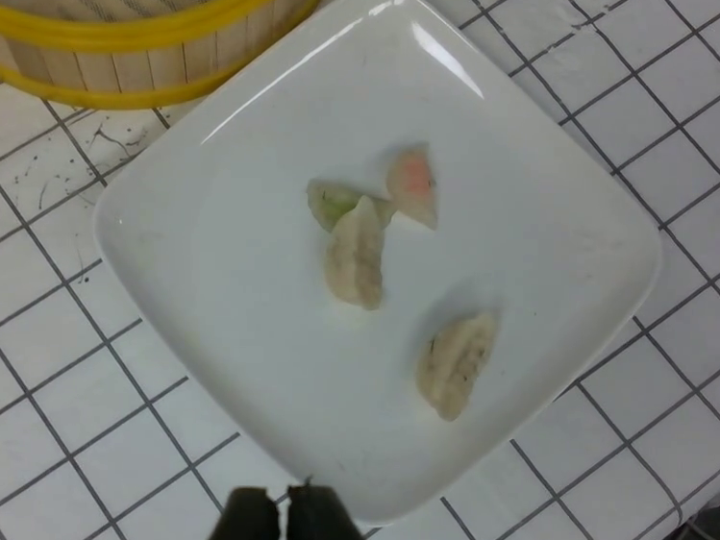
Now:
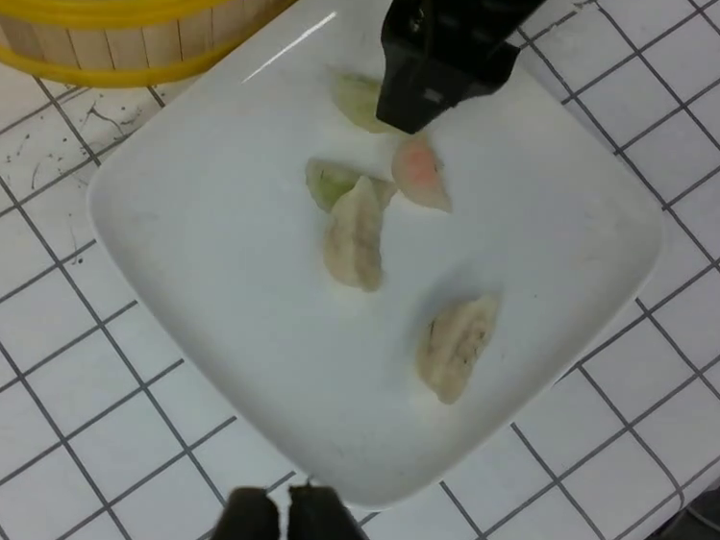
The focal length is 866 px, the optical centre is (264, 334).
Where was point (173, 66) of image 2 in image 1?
[178, 88]
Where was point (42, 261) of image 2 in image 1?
[49, 280]
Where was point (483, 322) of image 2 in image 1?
[482, 339]
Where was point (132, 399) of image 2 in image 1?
[137, 415]
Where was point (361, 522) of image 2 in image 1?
[364, 534]
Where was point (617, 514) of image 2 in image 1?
[616, 530]
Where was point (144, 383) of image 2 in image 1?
[149, 400]
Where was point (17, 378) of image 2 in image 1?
[24, 395]
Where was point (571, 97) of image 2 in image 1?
[568, 118]
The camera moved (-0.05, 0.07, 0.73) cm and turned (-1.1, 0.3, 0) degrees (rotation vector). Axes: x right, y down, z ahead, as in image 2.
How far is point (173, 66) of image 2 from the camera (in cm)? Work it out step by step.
Same point in image 1: (178, 88)
Lens distortion: small
With the camera's turn undone = (178, 88) rotated by (1.1, -0.3, 0) degrees = (173, 70)
Disparity in y = 70 - 66 = 4 px, too small to triangulate
Depth by eye ≈ 46.1 cm
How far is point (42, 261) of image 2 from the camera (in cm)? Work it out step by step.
Same point in image 1: (49, 280)
Lens distortion: small
With the camera's turn undone = (49, 280) rotated by (1.1, -0.3, 0) degrees = (44, 263)
Disparity in x = 44 - 42 = 2 px, too small to triangulate
Depth by eye ≈ 44.9 cm
